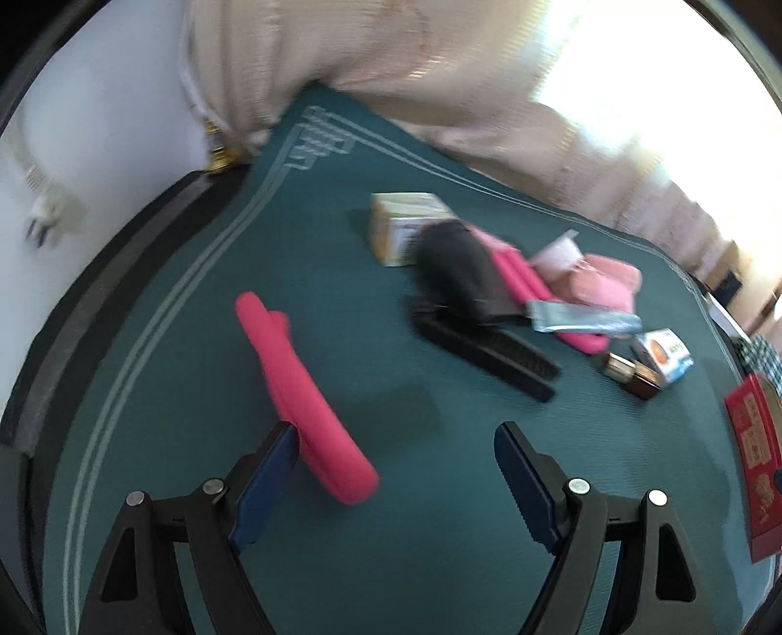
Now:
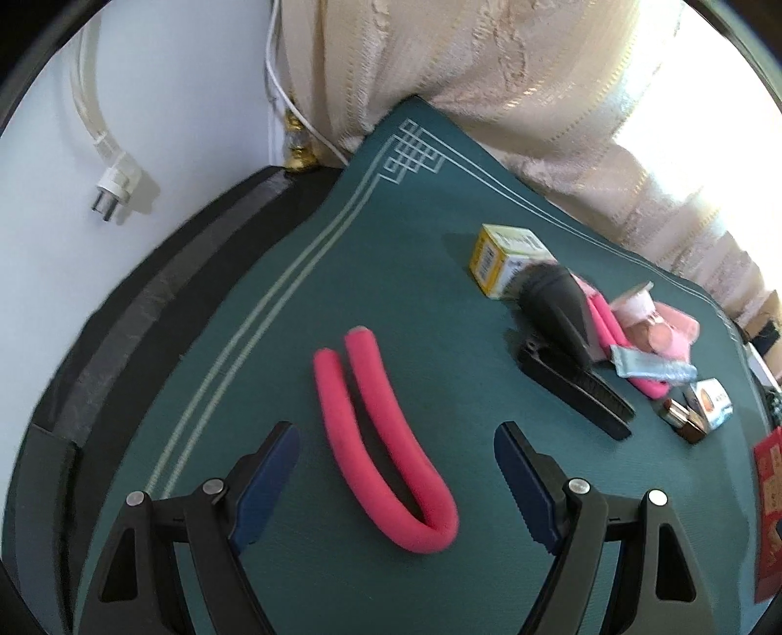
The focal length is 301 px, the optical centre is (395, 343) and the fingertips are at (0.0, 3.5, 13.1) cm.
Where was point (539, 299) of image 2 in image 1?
[434, 260]
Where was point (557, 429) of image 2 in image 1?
[464, 393]
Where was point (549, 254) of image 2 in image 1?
[447, 213]
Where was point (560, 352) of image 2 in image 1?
[461, 311]
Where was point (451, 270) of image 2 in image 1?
[352, 245]
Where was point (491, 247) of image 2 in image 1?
[382, 214]
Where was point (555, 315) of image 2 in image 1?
[449, 272]
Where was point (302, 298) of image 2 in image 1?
[204, 292]
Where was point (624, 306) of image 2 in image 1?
[546, 259]
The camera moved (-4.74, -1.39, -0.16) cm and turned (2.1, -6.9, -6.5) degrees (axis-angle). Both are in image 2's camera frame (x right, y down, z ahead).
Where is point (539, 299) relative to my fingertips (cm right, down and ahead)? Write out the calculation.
Same point in image 1: (434, 260)
Lens distortion: too large to triangulate
Estimated depth ≈ 19.6 cm
Right of the camera ≈ 10.3 cm
Down from the camera ≈ -3.1 cm
Offset = (right, down, depth) − fingertips = (10.3, -3.1, 19.6) − (0.0, 3.5, 13.1) = (10.3, -6.6, 6.5) cm
Between the fingers? no
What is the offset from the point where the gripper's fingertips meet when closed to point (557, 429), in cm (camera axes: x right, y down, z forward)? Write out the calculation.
Same point in image 1: (464, 393)
Lens distortion: too large to triangulate
Estimated depth ≈ 16.5 cm
Right of the camera ≈ 10.3 cm
Down from the camera ≈ 5.4 cm
Offset = (right, down, depth) − fingertips = (10.3, 5.4, 16.5) − (0.0, 3.5, 13.1) = (10.3, 1.9, 3.4) cm
Between the fingers? no
